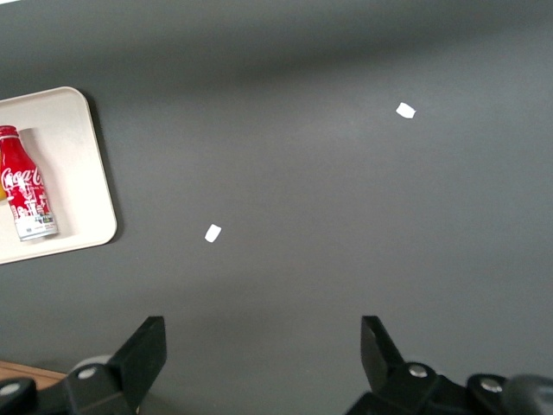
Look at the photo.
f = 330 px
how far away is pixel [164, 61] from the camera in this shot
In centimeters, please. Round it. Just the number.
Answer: 55
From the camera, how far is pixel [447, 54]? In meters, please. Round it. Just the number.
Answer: 0.54
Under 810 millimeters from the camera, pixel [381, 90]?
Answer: yes
